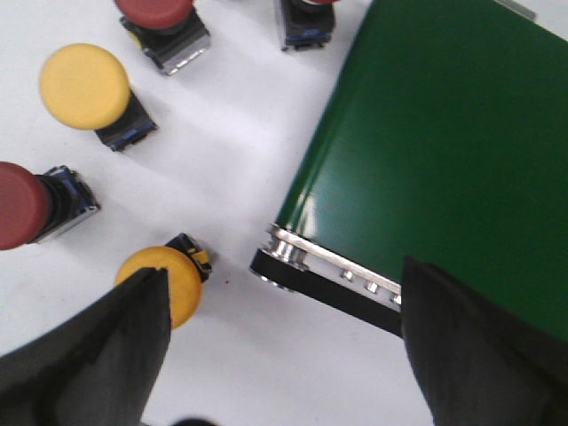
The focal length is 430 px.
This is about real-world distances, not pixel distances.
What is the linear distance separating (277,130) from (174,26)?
8.8cm

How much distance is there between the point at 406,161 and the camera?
0.217 m

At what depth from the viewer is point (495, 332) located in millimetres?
79

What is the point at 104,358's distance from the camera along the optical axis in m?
0.078

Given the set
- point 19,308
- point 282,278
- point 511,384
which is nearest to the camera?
point 511,384

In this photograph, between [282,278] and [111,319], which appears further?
[282,278]

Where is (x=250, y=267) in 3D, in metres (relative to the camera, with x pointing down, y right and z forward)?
(0.037, -0.017, 0.214)

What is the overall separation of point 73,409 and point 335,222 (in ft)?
0.511

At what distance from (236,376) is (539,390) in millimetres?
237

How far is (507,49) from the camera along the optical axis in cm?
22.4

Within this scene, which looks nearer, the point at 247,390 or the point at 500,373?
the point at 500,373

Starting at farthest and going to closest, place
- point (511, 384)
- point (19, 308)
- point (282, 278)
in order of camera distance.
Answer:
point (19, 308)
point (282, 278)
point (511, 384)

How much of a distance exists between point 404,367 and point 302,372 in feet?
0.222

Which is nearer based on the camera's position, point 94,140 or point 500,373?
point 500,373

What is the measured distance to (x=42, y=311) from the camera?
262 mm

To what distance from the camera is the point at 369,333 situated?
11.23 inches

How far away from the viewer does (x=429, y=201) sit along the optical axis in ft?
0.713

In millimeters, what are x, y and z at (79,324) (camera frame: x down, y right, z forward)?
(24, -38, 81)

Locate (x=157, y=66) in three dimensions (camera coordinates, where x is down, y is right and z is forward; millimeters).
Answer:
(-74, -74, 256)

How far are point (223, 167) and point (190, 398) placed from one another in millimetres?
144

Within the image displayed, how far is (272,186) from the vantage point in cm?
27.8

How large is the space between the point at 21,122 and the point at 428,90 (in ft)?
0.766

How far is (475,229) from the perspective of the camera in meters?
0.220
